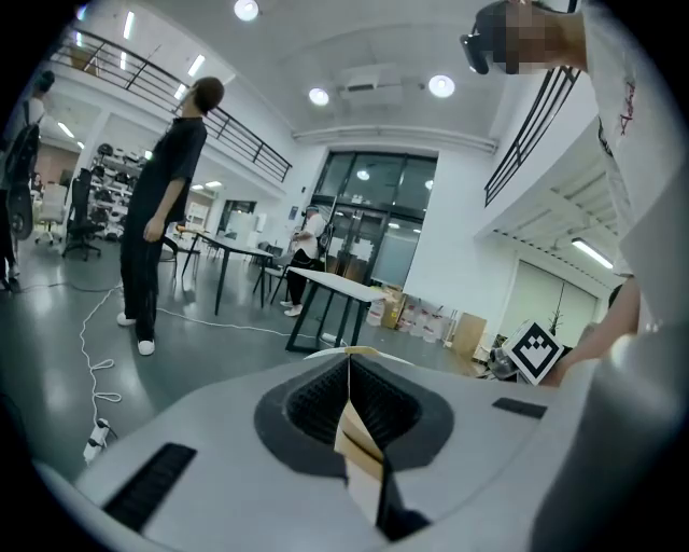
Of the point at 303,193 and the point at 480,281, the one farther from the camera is the point at 303,193.
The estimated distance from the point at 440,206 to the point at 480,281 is 1.9 meters.
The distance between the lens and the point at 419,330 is 2.9 meters.
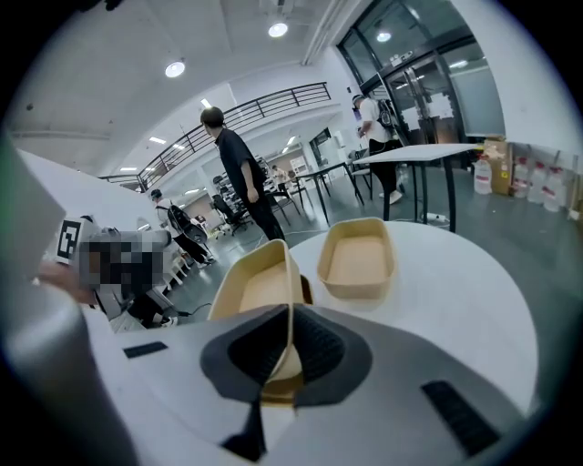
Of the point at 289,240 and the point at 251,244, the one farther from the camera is the point at 251,244.
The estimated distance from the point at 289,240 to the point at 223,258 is 1.4 meters.
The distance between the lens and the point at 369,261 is 0.2 meters.
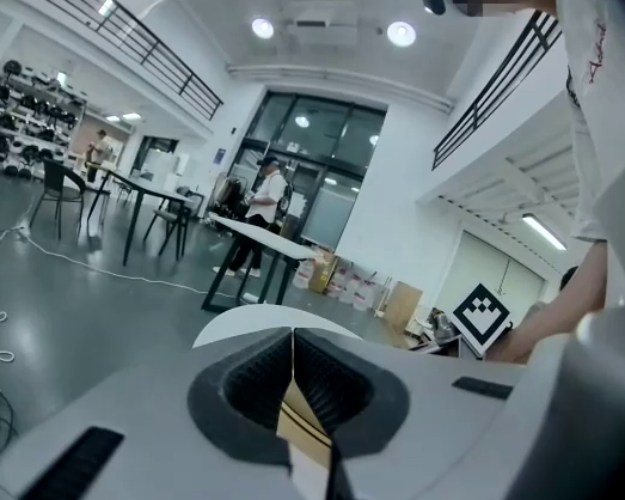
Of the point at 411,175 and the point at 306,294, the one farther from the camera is the point at 411,175.
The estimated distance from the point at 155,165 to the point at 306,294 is 5.6 meters.
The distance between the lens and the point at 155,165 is 3.8 meters.
